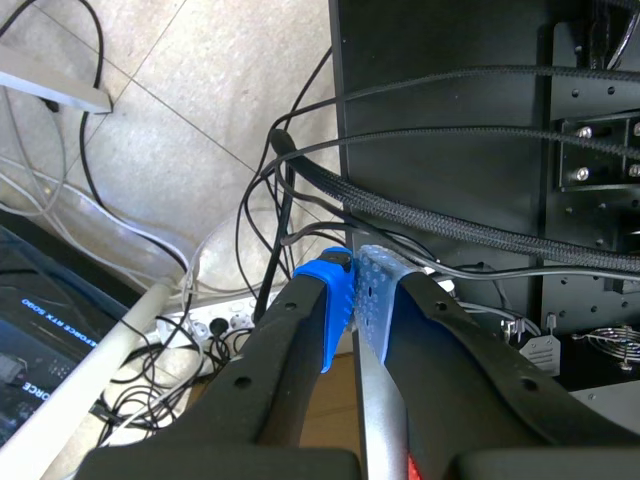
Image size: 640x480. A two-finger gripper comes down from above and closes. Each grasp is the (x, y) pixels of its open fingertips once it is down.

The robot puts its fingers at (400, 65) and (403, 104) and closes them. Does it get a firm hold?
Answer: Yes

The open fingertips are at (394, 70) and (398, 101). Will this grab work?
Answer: Yes

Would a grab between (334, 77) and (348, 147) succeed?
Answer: No

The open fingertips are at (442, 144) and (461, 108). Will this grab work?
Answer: Yes

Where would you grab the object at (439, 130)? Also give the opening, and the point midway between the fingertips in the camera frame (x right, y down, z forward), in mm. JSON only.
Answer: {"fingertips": [[392, 115], [394, 152]], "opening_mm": 27, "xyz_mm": [51, -83, 286]}

